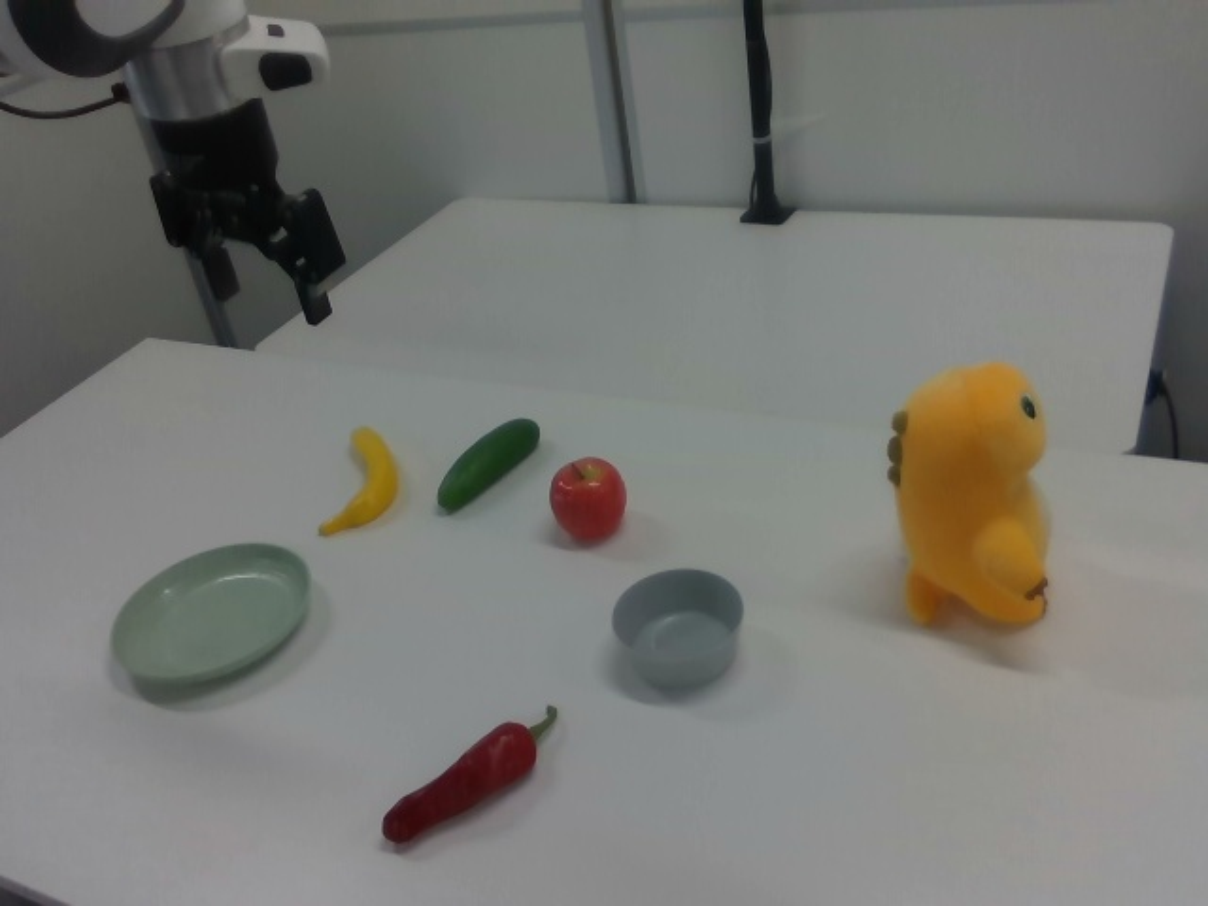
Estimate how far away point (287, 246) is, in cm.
81.8
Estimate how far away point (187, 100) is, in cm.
72.9
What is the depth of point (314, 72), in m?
0.752
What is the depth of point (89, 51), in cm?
63.2
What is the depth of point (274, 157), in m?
0.797
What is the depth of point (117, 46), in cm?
64.2
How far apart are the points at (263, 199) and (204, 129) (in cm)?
6.0
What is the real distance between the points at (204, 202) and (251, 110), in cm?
8.9
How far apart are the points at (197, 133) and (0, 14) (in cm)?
15.4
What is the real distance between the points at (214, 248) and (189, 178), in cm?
10.5
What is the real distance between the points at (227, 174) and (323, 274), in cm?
9.1
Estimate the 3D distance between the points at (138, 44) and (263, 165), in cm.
13.7
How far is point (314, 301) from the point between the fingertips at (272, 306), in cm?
5.8
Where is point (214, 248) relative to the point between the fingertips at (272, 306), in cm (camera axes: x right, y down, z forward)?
-4.2, -4.4, -0.7
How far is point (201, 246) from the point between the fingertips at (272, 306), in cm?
6.7
